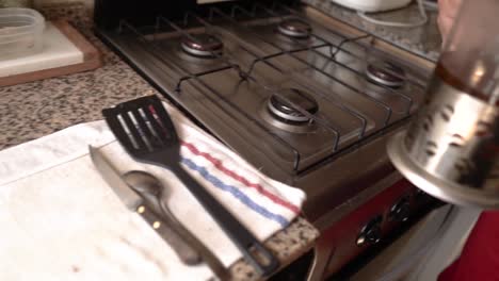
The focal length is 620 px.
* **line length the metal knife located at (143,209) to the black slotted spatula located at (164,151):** 105 millimetres.
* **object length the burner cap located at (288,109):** 75 millimetres.
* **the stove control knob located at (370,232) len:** 53 millimetres.
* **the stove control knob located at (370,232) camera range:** 914 millimetres.
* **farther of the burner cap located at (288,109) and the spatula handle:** The burner cap.
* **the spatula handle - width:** 19 millimetres.
